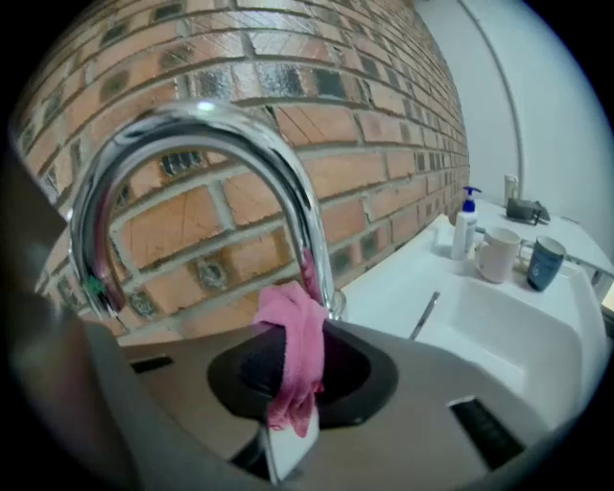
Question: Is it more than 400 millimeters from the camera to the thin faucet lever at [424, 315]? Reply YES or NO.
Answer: NO

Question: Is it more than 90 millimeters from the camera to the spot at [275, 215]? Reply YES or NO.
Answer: YES

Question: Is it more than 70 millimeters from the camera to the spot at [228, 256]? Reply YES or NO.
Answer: YES

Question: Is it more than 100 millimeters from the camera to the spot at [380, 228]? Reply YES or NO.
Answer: YES

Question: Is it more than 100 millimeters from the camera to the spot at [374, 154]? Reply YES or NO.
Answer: YES

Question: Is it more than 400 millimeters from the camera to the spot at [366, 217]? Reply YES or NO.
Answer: NO

